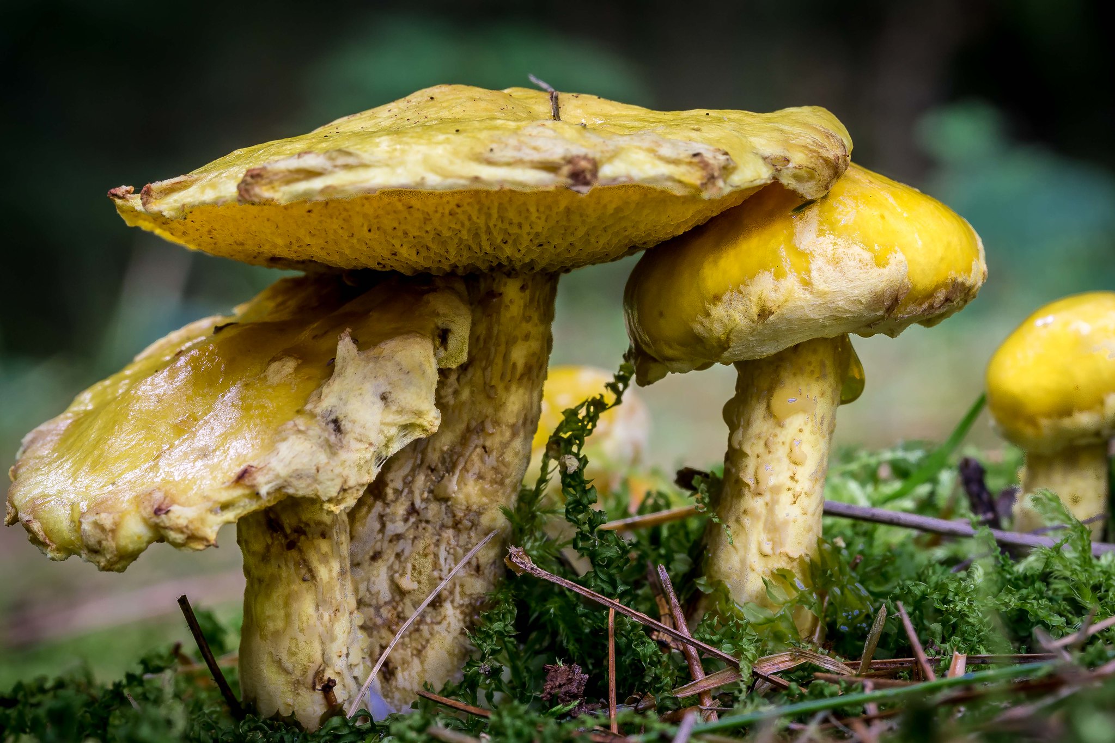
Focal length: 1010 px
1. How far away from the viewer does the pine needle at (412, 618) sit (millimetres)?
129 mm.
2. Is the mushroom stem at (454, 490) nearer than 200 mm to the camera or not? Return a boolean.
True
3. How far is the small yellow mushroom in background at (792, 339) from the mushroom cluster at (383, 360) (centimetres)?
4.7 cm.
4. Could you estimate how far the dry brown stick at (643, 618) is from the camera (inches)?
4.9 in.
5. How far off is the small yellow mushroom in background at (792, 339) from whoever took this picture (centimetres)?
11.7 cm.
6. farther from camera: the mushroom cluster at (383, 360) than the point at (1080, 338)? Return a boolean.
False
